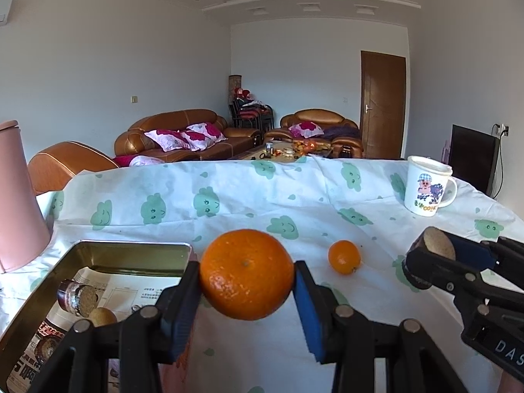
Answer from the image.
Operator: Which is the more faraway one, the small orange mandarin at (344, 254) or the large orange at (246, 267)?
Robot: The small orange mandarin lies farther out.
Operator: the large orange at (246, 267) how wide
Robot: 4.2 cm or so.
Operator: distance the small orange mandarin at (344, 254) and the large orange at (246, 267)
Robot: Just about 17.2 cm.
